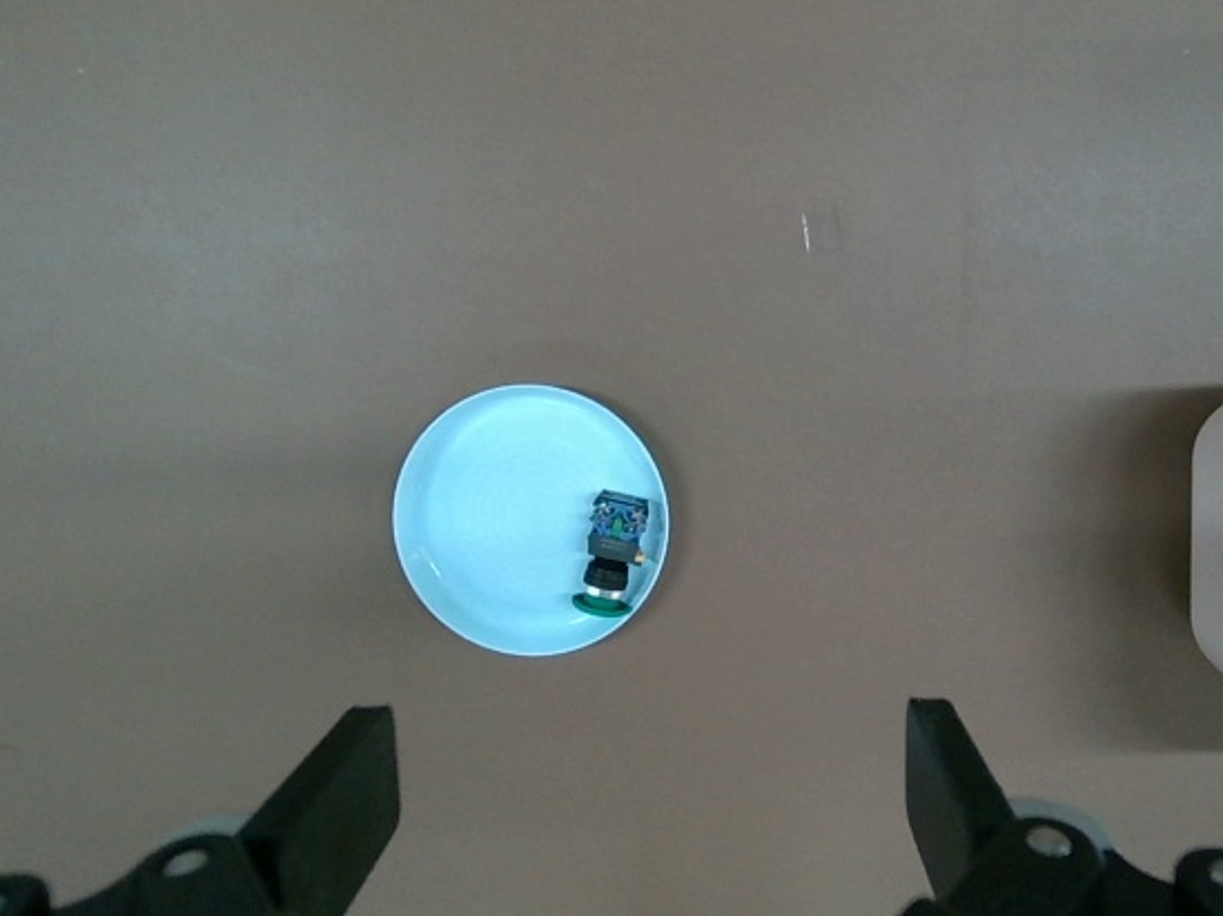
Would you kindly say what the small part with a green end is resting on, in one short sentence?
It is resting on a round, light blue plate.
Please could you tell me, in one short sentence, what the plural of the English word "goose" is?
The plural of "goose" is "geese".
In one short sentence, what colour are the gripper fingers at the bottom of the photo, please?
The gripper fingers are black.
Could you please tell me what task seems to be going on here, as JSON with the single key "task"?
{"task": "picking up or placing a small switch-like part on a plate"}
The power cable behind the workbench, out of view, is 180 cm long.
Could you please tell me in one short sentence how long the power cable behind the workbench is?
The power cable is 180 cm long.
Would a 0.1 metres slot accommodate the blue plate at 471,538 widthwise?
nope
